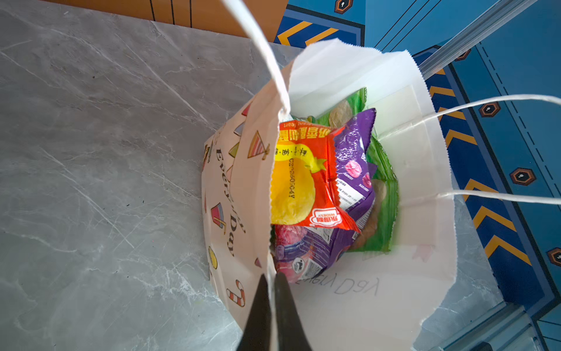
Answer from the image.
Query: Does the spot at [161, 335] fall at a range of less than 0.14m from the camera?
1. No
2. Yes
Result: 1
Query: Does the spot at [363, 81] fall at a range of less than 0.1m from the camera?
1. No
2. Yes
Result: 1
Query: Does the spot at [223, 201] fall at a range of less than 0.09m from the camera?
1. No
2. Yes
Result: 1
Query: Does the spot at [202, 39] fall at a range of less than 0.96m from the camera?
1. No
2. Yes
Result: 2
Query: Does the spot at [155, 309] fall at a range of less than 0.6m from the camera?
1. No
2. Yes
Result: 2
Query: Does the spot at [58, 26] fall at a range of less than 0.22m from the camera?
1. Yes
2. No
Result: 2
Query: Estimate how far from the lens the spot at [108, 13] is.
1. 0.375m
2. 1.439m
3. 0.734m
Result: 1
